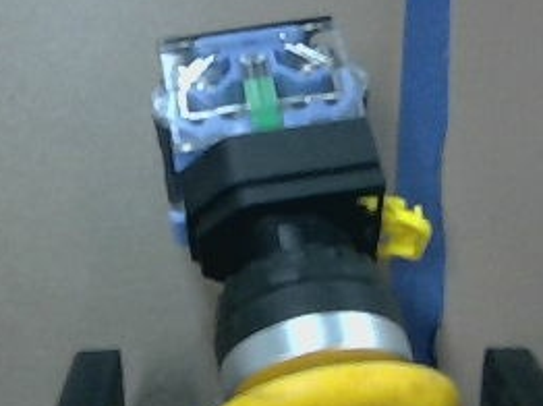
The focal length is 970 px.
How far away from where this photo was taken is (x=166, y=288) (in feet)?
0.588

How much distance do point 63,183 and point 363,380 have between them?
8.4 cm

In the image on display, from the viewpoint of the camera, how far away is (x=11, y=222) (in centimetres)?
18.6

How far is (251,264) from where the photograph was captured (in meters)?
0.151

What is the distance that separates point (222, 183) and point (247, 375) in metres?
0.032

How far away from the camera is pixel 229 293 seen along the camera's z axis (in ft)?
0.497

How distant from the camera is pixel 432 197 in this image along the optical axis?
0.189 m

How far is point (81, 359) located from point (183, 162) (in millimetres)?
37

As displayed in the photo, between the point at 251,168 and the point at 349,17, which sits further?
the point at 349,17

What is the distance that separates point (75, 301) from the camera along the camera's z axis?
0.583ft

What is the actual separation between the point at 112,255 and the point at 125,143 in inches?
1.02

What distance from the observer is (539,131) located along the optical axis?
0.197 m

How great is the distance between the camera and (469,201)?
0.188 metres

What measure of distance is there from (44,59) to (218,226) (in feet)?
0.245

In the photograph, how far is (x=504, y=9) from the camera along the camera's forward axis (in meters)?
0.214

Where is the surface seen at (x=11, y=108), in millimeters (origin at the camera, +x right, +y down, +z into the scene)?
(-55, -20, 201)

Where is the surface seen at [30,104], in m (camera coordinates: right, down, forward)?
(-0.051, -0.021, 0.202)

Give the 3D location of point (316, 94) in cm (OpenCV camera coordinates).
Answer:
(0.8, -1.9, 16.9)

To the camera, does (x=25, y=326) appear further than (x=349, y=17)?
No

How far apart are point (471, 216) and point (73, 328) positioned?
7.7 centimetres
